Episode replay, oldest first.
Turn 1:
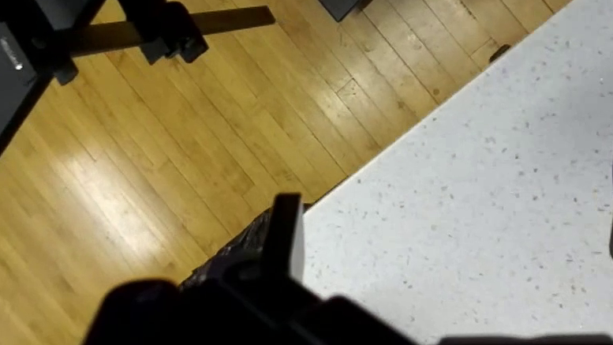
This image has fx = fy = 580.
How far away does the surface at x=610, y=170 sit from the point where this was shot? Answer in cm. The camera is 28.9 centimeters from the surface at x=610, y=170.
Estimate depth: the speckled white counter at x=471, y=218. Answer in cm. That's 33.4 centimeters.
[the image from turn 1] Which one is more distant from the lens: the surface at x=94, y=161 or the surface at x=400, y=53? The surface at x=94, y=161.
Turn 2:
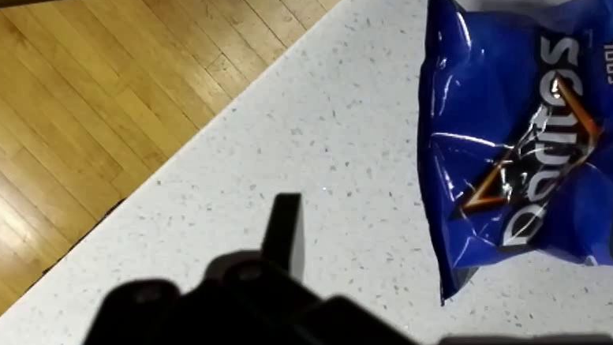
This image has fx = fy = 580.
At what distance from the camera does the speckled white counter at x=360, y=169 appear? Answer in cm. Roughly 28.1 centimeters.
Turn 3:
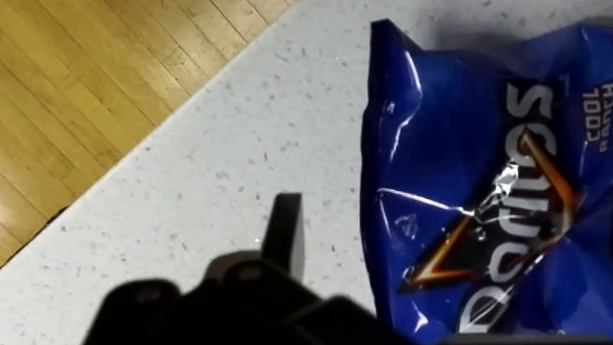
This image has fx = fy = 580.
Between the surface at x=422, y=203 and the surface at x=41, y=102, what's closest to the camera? The nearer one is the surface at x=422, y=203.
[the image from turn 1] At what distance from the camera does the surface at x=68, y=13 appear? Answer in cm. Around 35.8 centimeters.
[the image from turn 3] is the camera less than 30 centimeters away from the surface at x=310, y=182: yep
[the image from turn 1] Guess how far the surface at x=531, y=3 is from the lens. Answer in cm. It's 108.8 centimeters away.
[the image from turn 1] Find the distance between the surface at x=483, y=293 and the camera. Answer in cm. I'd say 34.7 centimeters.
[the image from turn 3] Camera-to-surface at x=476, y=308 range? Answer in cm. I'd say 18.0 centimeters.
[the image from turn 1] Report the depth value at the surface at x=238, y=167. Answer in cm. Approximately 155.5 centimeters.
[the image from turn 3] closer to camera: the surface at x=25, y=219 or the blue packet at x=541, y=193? The nearer one is the blue packet at x=541, y=193.
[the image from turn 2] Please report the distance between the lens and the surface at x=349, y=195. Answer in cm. About 28.9 centimeters from the camera.
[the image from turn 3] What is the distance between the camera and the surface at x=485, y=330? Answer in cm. 17.8 centimeters.
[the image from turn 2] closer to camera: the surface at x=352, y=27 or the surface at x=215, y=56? The surface at x=352, y=27, I think.
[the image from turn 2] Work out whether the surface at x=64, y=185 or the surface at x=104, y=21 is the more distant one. The surface at x=64, y=185 lies farther out.
